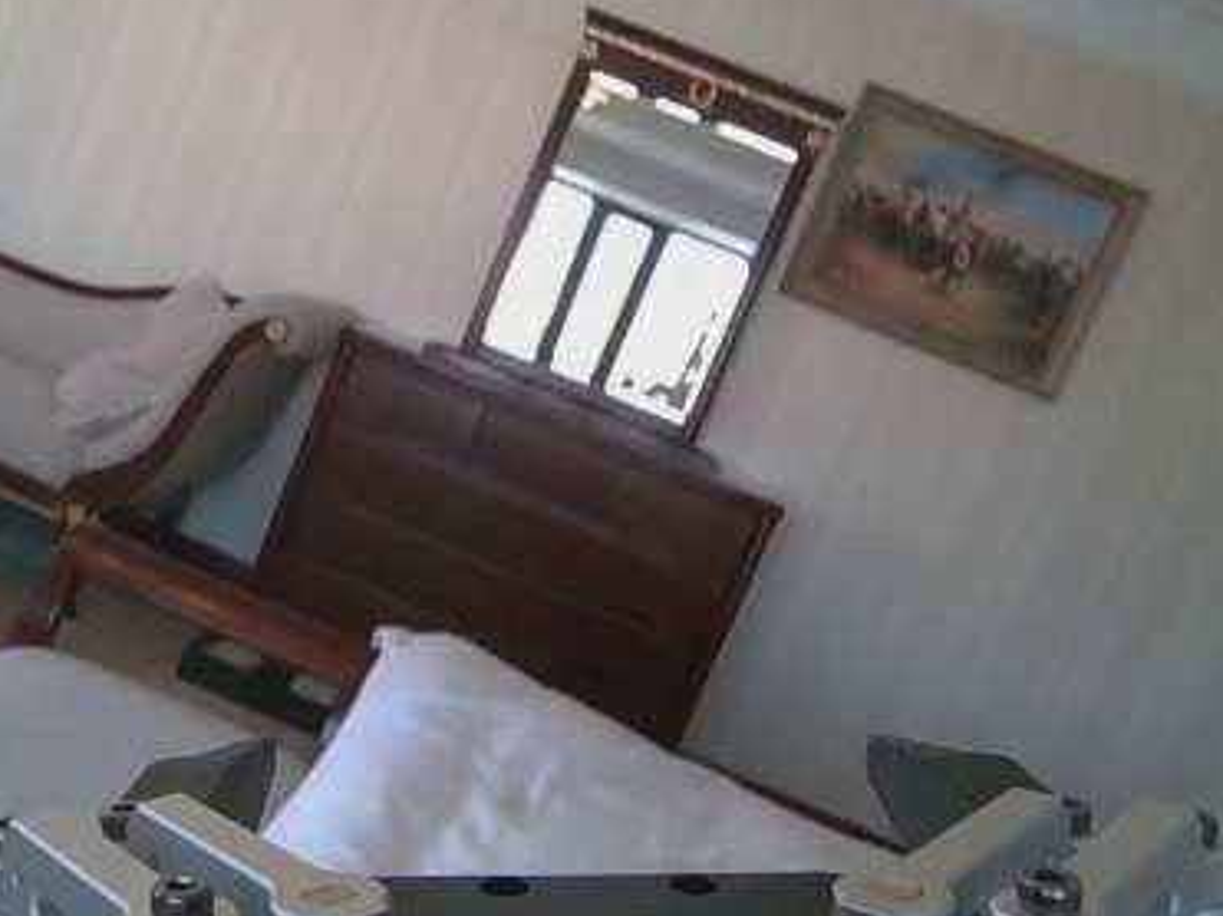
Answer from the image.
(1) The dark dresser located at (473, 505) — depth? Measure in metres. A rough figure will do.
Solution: 3.2
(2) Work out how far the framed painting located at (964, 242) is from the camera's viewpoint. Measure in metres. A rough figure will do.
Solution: 3.5
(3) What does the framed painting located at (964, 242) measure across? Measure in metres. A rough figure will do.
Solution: 0.8
